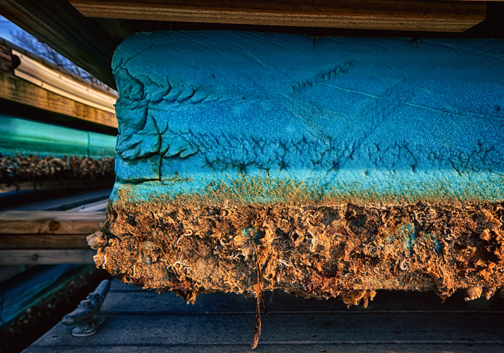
how far away is the rusted metal fitting from the camera in this shot
Answer in metres. Round it. Format: JSON
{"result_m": 1.03}
